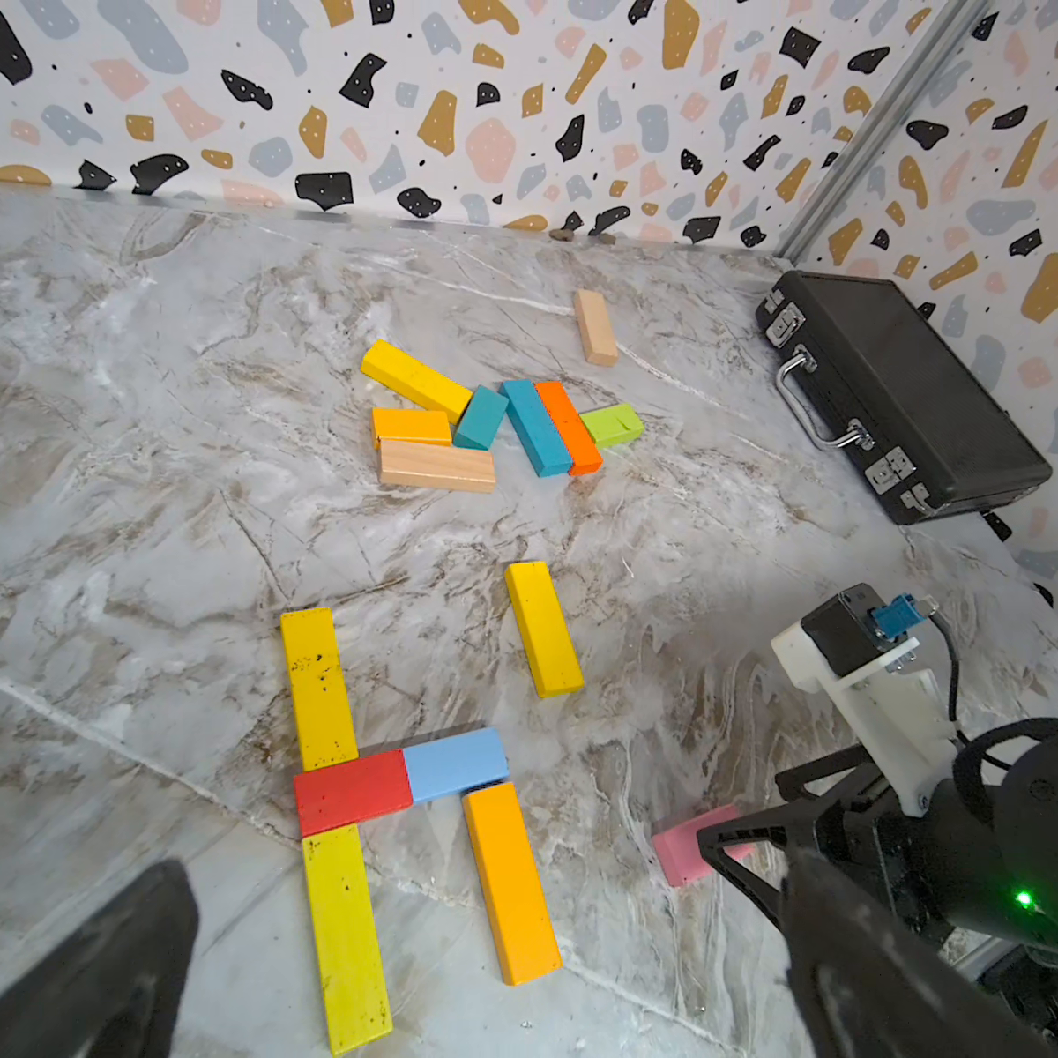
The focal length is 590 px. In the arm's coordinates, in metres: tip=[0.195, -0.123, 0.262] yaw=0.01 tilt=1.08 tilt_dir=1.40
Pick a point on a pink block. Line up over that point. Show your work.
Pink block: at (678, 848)
Going straight down, the gripper lands at: (332, 940)
Error right in the image: about 0.198 m
Error up in the image: about 0.044 m
Image right, in the arm's axes = (cos(yaw), sin(yaw)) = (cos(0.01), sin(0.01)) = (1.000, 0.010)
Image up, in the arm's axes = (-sin(yaw), cos(yaw)) = (-0.010, 1.000)
Move = error right * image right + error up * image up = 0.198 * (1.000, 0.010) + 0.044 * (-0.010, 1.000) = (0.198, 0.046) m
New position = tip + move = (0.195, -0.123) + (0.198, 0.046) = (0.393, -0.077) m
Distance to move = sqrt(0.198^2 + 0.046^2) = 0.203 m
Lined up already (within 0.02 m)? 0.203 >= 0.02, so no
